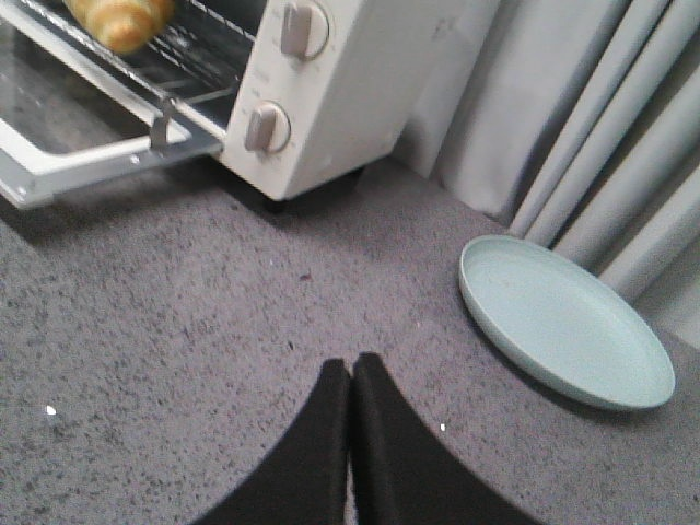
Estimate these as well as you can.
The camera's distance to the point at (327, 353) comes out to 347 millimetres.
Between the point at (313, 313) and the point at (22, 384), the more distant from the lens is the point at (313, 313).
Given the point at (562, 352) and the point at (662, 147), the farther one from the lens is the point at (662, 147).
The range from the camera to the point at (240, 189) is 459 millimetres.
